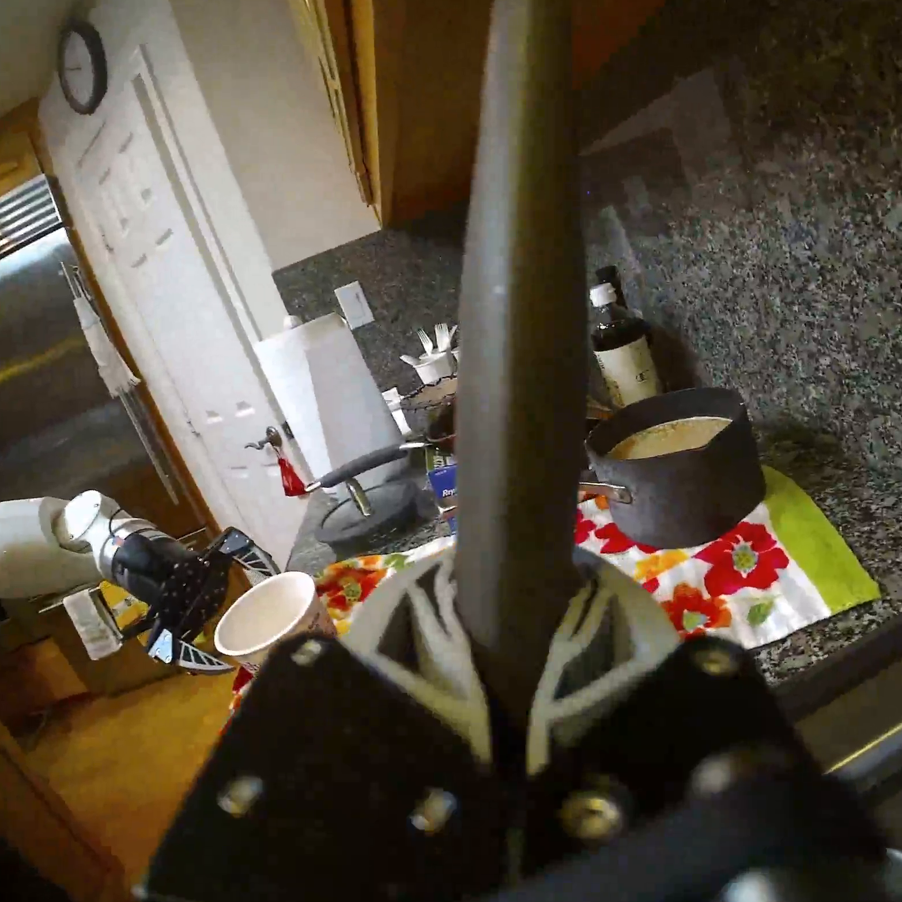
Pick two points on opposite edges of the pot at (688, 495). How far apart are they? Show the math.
Real size ~ 12.5 cm
Opposite edges: (618, 486), (756, 449)
Size in pixels = sqrt((756 - 618)**2 + (486 - 449)**2) = 143 px
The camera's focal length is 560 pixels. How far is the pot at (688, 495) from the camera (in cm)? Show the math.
Depth = focal length * real size / size in pixels = 560 * 12.5 / 143 = 49.0 cm
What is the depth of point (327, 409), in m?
0.848
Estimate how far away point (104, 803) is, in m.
1.545
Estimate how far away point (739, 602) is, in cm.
38.6
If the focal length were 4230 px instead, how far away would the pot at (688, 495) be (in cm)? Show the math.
Depth = focal length * real size / size in pixels = 4230 * 12.5 / 143 = 369.8 cm
